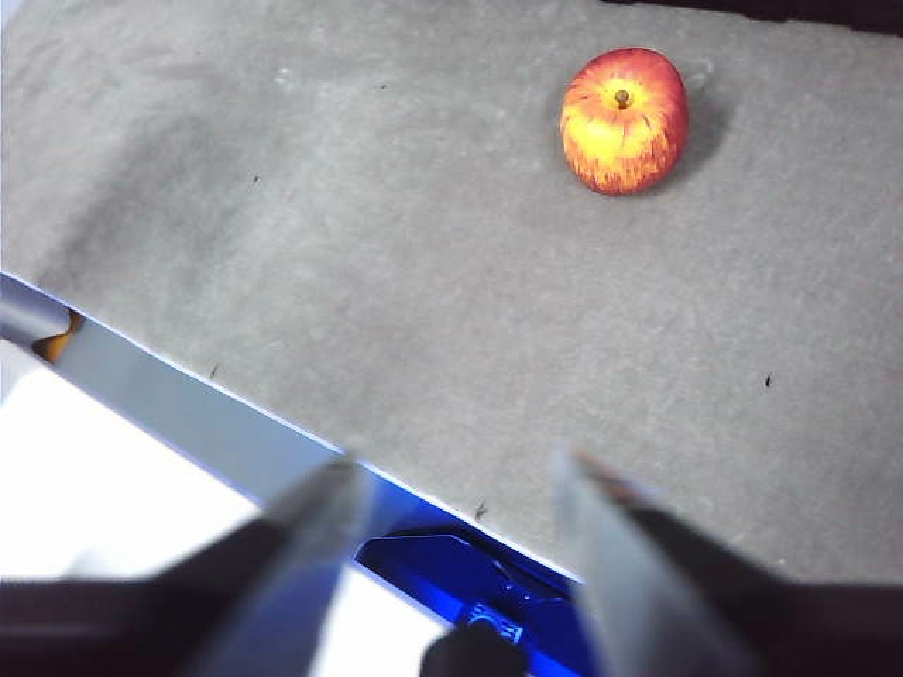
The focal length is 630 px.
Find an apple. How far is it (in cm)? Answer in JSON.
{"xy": [622, 120], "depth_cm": 32.9}
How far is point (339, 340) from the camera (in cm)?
41.6
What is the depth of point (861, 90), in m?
0.357
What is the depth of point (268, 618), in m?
0.080
